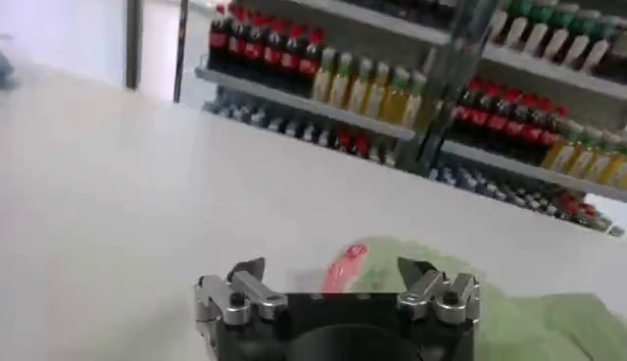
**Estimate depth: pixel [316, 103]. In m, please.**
1.252 metres

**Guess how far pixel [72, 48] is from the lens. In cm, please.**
187.8 centimetres

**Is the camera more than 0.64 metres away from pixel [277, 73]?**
Yep

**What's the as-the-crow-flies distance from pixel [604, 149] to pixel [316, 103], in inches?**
44.4 inches

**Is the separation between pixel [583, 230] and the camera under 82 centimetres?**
Yep

